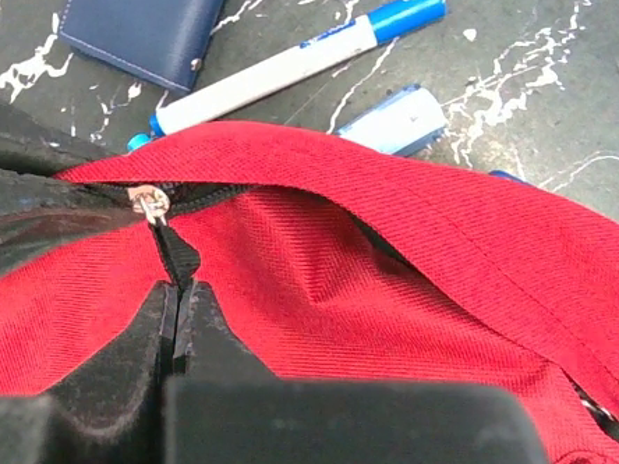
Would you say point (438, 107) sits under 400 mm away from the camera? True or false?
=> True.
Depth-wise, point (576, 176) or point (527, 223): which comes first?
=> The closer one is point (527, 223).
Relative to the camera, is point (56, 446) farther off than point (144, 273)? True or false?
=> False.
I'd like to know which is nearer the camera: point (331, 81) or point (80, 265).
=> Point (80, 265) is closest.
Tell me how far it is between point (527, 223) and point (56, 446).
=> I get 167 mm.
